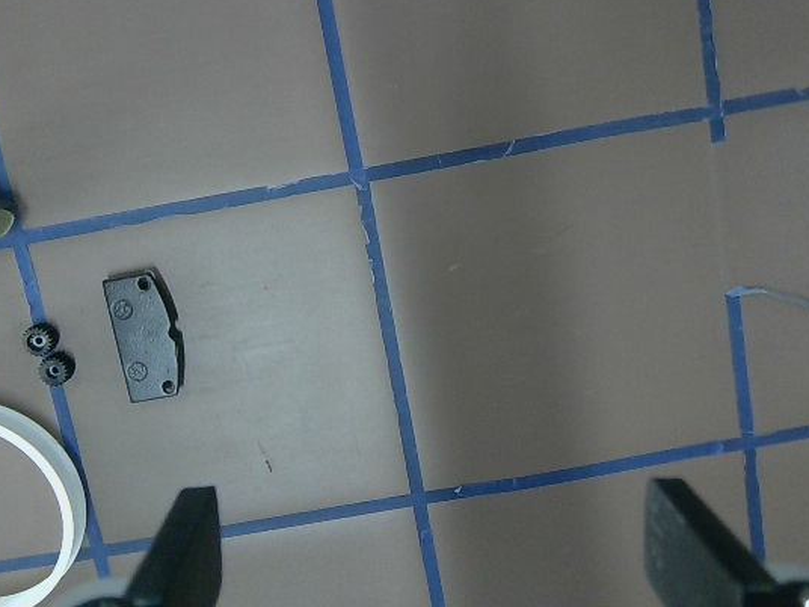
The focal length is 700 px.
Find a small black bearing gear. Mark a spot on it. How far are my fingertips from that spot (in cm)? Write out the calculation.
Where the fingertips would meet: at (426, 498), depth: about 16.0 cm
Small black bearing gear: at (58, 369), depth: about 49.3 cm
Forward = object depth - fingertip depth = 49.3 - 16.0 = 33.3 cm
Right of the fingertips: about -23.4 cm
Down from the fingertips: about 2.8 cm
Distance = sqrt(forward^2 + right^2 + down^2) = sqrt(33.3^2 + (-23.4)^2 + 2.8^2) = 40.8 cm
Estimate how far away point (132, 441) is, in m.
0.51
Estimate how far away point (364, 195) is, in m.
0.48
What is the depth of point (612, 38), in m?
0.46
